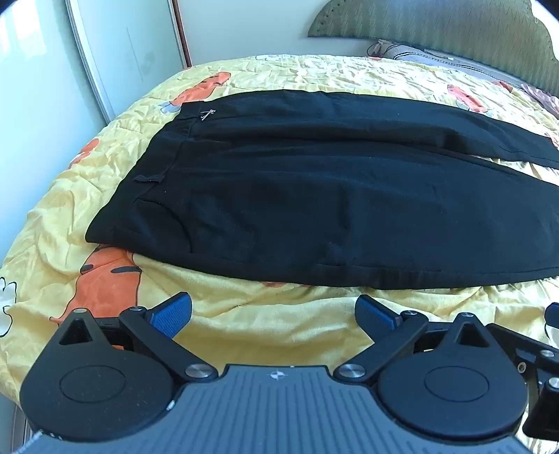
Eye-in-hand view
Query: What is the Euclidean distance between point (134,58) and point (281,219), in centimetres? Answer in JSON.
Result: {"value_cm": 120.8}
Query: Report the depth value at point (184,173). [centimetres] Answer in JSON.
Result: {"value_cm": 27.5}
Query: Point (252,155) nearer to the lens than point (110,302)? Answer in JSON.
Result: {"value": false}
Query: Give the depth of point (72,139) relative to the camera. [centimetres] Answer in JSON.
Result: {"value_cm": 67.3}
Query: At what distance from the camera does point (134,58) appear, in centimetres? Answer in JSON.
Result: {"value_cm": 86.0}
